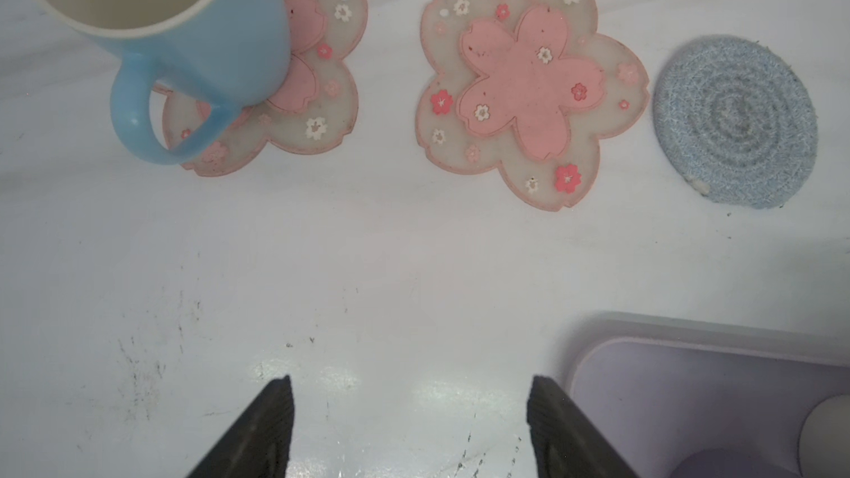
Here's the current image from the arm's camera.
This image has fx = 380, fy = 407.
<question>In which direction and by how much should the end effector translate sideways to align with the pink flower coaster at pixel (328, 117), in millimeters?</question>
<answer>left by 53</answer>
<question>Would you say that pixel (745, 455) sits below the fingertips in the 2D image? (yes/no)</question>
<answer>yes</answer>
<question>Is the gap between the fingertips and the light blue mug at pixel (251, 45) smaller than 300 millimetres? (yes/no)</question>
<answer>yes</answer>
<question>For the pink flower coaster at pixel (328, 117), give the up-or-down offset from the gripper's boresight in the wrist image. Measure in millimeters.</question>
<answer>up by 17</answer>
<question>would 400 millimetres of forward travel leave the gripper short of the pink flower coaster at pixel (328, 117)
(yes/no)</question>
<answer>no</answer>
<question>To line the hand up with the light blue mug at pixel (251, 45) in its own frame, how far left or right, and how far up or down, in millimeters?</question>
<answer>left by 75 and up by 64</answer>
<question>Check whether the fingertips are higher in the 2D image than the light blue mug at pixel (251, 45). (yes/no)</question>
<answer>no</answer>
